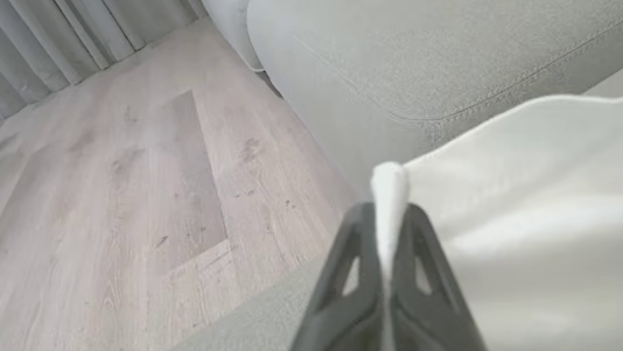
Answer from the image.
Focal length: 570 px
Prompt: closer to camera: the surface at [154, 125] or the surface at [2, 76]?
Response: The surface at [154, 125].

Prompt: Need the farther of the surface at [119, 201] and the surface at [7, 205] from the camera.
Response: The surface at [7, 205].

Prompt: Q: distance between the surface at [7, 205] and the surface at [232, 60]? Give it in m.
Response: 0.97 m.

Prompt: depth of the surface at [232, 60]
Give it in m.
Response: 2.37 m.

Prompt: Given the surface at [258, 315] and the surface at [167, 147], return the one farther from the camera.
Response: The surface at [167, 147].

